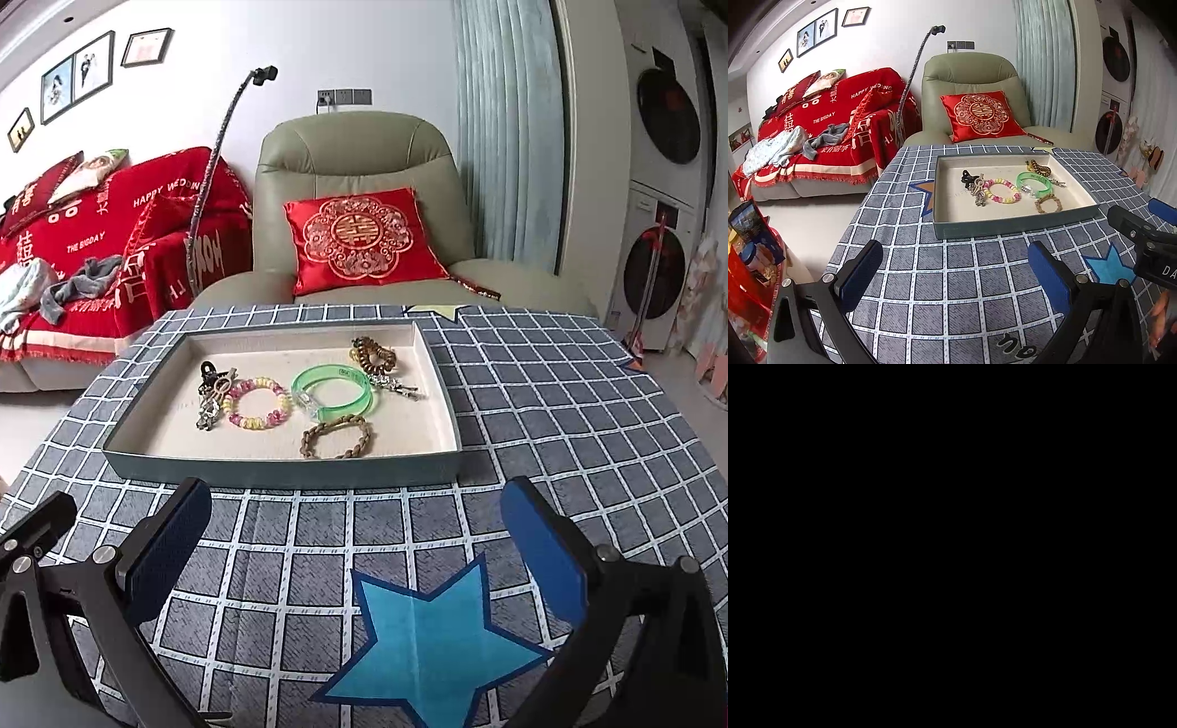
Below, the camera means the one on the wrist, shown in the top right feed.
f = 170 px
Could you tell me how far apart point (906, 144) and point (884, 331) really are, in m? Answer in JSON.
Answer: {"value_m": 0.705}
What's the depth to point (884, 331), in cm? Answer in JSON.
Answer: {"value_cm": 13.3}
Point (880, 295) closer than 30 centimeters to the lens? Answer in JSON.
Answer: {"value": true}
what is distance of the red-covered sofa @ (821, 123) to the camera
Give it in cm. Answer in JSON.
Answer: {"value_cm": 122.2}
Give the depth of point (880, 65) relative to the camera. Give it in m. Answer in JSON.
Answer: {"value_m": 1.260}
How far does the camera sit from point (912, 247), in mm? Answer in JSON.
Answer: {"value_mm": 233}
